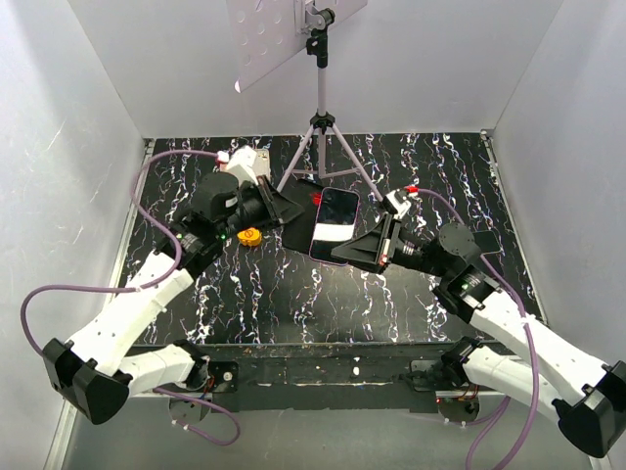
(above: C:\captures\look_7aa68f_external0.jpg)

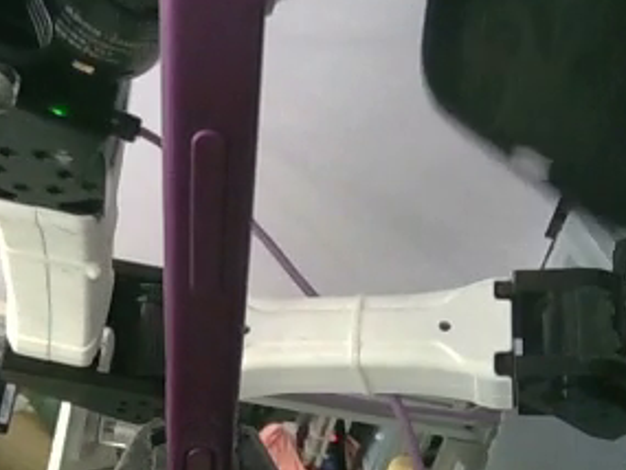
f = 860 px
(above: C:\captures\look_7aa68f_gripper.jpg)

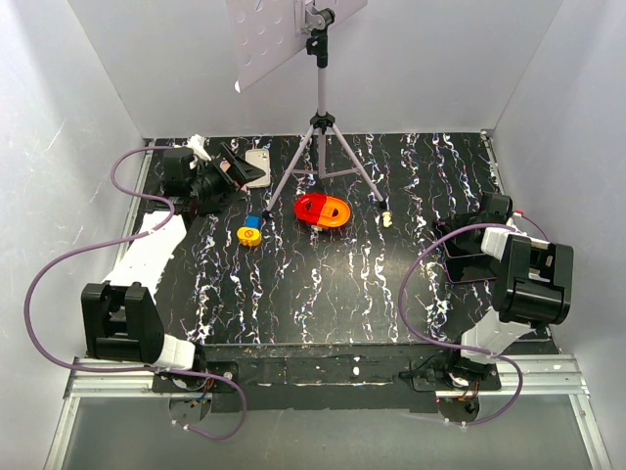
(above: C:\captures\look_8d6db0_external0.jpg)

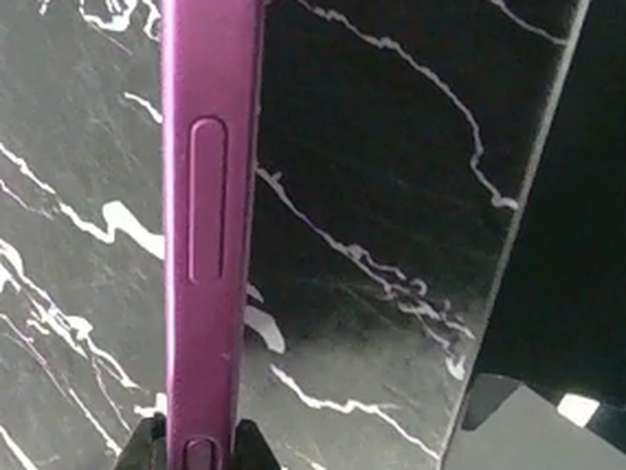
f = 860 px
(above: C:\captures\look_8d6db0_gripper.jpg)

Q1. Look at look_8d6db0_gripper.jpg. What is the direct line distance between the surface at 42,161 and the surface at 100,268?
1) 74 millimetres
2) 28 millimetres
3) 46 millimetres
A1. 2) 28 millimetres

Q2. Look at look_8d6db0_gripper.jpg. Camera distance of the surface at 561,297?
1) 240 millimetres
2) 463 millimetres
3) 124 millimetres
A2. 3) 124 millimetres

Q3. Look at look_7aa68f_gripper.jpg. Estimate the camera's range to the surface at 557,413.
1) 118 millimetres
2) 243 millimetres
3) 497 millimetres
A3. 3) 497 millimetres

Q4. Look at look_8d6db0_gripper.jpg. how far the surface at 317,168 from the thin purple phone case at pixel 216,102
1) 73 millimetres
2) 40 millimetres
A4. 1) 73 millimetres

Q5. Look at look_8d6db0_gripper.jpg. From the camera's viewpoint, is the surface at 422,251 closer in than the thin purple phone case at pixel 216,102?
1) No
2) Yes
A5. 1) No

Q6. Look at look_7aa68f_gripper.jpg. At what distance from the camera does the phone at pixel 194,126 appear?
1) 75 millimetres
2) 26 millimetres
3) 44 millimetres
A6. 1) 75 millimetres

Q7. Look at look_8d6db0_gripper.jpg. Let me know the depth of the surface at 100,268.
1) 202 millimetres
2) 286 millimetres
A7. 1) 202 millimetres

